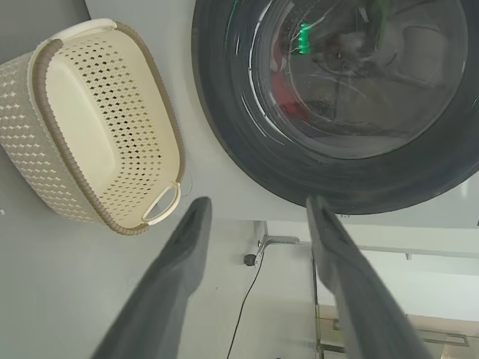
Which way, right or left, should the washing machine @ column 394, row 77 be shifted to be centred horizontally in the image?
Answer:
Left.
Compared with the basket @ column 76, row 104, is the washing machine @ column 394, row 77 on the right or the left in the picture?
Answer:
Right.
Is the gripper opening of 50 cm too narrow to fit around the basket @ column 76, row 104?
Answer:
No.
